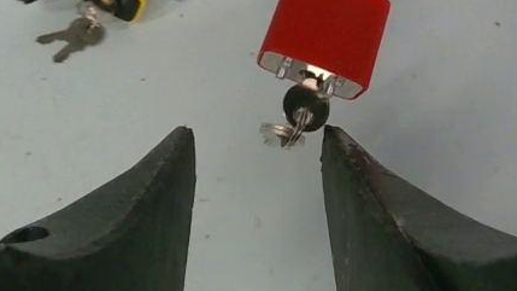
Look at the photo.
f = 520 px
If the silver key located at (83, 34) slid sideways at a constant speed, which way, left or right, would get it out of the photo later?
Right
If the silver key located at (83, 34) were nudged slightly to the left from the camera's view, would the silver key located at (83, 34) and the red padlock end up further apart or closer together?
Further apart
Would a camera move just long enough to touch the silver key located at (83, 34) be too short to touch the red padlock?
No
